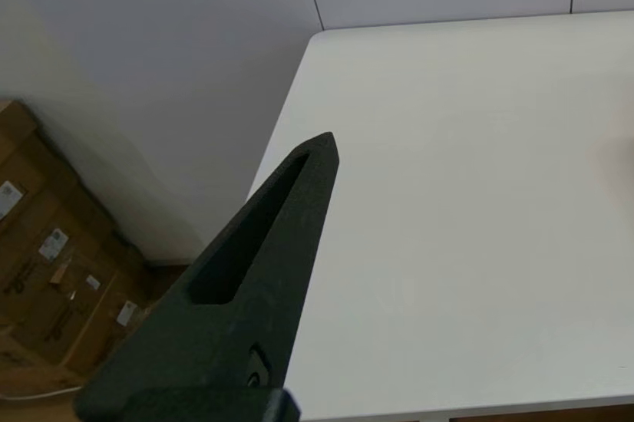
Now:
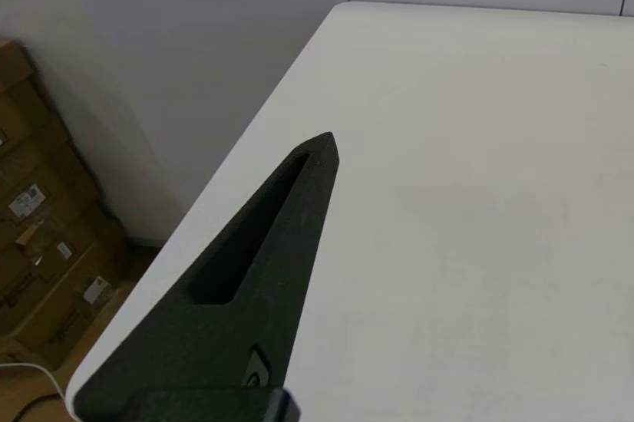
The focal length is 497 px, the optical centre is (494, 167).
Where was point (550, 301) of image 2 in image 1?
[524, 291]
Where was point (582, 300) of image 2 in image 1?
[549, 286]
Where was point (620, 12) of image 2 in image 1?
[570, 10]
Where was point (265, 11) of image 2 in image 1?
[246, 48]
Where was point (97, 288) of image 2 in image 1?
[127, 311]
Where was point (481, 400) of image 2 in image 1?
[478, 374]
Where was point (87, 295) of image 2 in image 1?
[120, 318]
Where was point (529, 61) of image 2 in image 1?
[491, 73]
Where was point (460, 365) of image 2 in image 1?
[460, 349]
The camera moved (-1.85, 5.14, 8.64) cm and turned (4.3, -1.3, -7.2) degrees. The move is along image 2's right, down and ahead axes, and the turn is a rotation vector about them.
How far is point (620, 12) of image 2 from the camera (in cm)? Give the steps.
In image 1: (570, 10)
Lens distortion: small
With the camera's turn undone = (570, 10) rotated by (-4.3, 1.3, 7.2) degrees = (596, 61)
Shift in y = 61 − 12 = 49 px
Pixels from centre = 61 − 167 = -106 px
Depth = (focal length × move down − pixels from centre × move ahead) / shift = (497 × 5.14 − (-106) × 8.64) / 49 = (2554.58 − (-915.84)) / 49 = 3470.42 / 49 = 70.8 cm
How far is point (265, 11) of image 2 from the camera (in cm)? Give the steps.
In image 1: (246, 48)
Lens distortion: small
With the camera's turn undone = (246, 48) rotated by (-4.3, 1.3, 7.2) degrees = (278, 59)
Shift in y = 59 − 11 = 48 px
Pixels from centre = 59 − 167 = -108 px
Depth = (focal length × move down − pixels from centre × move ahead) / shift = (497 × 5.14 − (-108) × 8.64) / 48 = (2554.58 − (-933.12)) / 48 = 3487.7 / 48 = 72.7 cm
